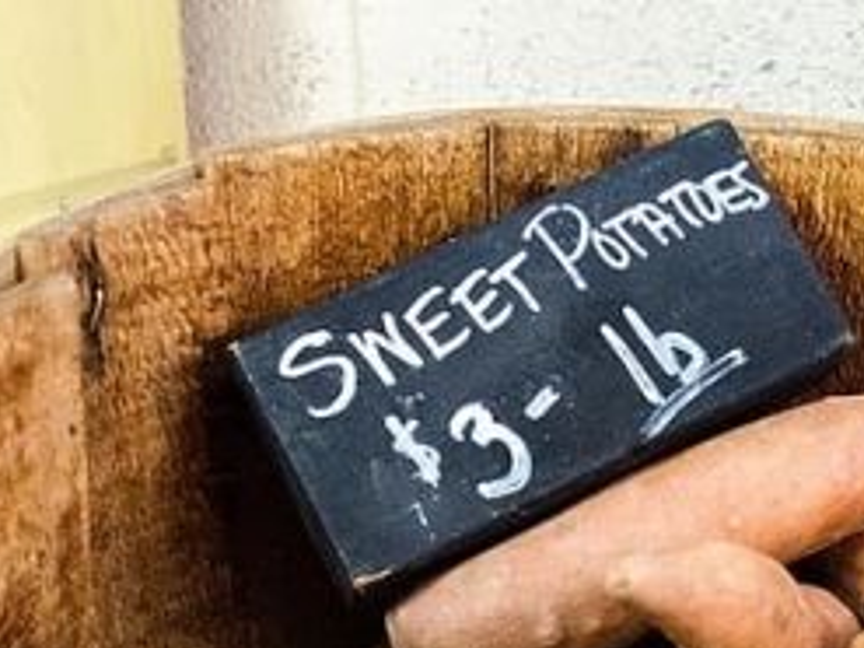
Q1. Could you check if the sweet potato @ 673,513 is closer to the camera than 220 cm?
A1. Yes.

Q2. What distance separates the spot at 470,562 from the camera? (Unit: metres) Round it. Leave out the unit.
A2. 1.03

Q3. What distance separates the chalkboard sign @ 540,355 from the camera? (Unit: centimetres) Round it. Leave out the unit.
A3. 105

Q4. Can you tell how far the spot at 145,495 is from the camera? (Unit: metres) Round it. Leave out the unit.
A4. 1.05

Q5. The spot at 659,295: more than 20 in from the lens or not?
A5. Yes.

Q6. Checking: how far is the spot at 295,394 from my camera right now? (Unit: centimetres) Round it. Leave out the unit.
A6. 104

